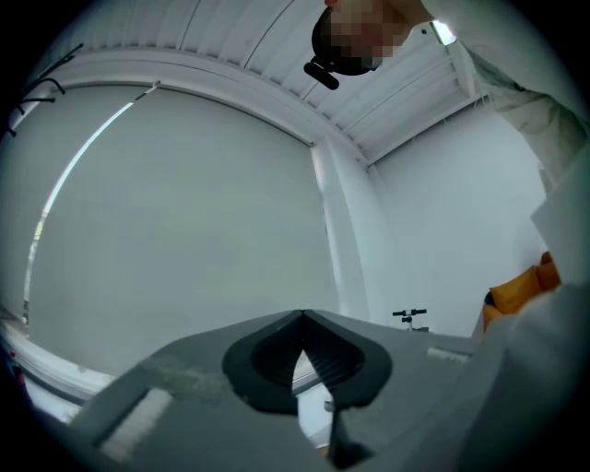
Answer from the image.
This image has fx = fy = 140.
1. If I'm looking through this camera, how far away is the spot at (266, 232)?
72.6cm
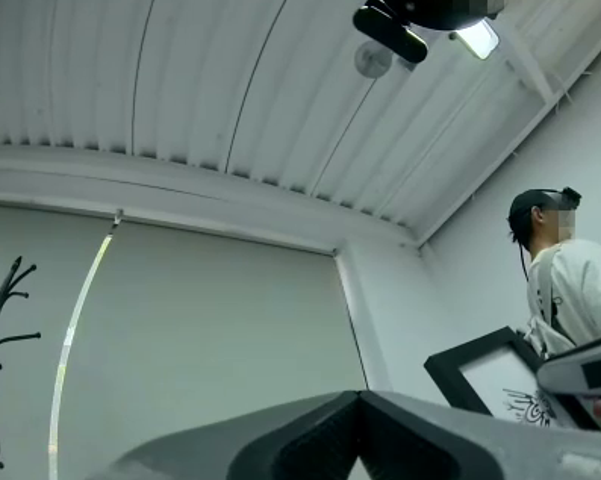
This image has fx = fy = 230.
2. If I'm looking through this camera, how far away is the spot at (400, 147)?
164.0cm
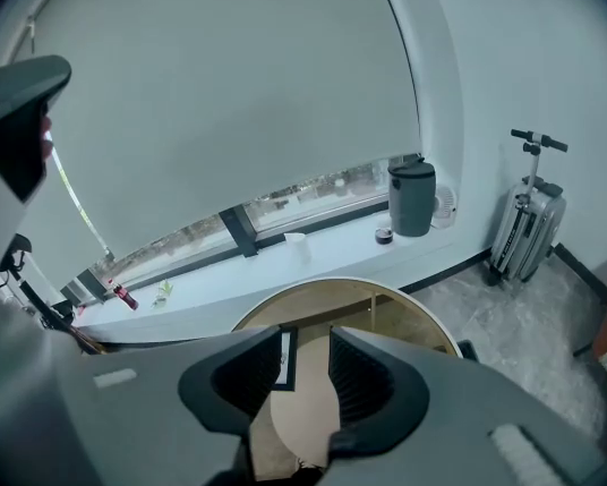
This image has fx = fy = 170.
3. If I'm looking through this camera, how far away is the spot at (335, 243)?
73.6cm
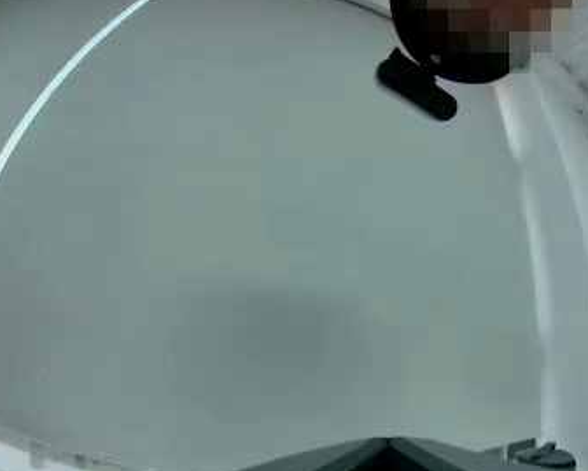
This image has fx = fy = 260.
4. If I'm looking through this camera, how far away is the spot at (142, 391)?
41.5cm
